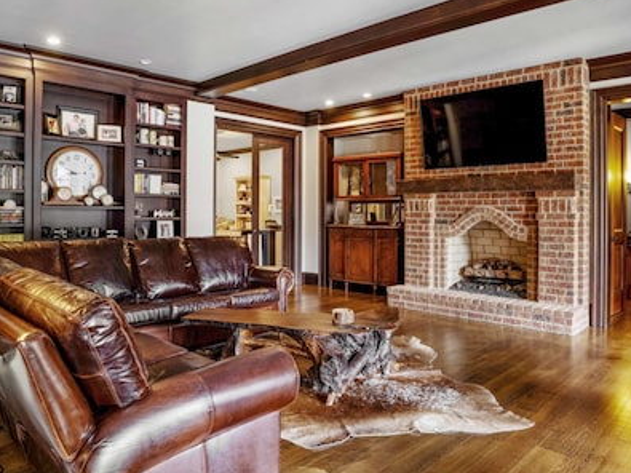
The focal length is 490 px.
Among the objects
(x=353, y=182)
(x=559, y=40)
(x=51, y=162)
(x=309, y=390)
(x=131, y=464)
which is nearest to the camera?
(x=131, y=464)

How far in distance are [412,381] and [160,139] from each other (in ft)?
13.6

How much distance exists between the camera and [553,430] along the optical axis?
8.82 ft

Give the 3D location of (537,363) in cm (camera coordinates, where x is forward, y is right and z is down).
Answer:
(384, 172, 97)

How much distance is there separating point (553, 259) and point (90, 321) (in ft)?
15.2

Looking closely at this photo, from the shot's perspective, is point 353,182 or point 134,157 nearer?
point 134,157

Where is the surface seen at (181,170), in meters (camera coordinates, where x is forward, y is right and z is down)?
(5.98, -1.62, -0.81)

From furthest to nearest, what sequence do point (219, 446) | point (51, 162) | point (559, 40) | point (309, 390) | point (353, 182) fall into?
1. point (353, 182)
2. point (51, 162)
3. point (559, 40)
4. point (309, 390)
5. point (219, 446)

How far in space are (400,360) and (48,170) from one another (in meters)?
4.03

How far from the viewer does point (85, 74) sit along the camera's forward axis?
511 centimetres

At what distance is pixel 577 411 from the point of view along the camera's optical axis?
2936 mm

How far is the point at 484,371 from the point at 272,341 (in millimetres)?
1705

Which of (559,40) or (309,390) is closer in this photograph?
(309,390)

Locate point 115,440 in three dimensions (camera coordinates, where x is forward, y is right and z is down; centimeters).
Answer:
(160, -62, 63)

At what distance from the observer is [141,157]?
5.88m

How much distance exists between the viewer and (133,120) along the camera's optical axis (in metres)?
5.52

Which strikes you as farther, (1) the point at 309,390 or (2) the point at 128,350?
(1) the point at 309,390

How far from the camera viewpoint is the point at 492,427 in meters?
2.71

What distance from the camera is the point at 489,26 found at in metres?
3.89

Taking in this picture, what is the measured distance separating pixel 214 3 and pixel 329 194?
429 centimetres

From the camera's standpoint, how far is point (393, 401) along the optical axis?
3.05 m

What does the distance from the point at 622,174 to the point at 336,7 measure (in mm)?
3919

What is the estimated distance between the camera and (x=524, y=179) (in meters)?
5.11
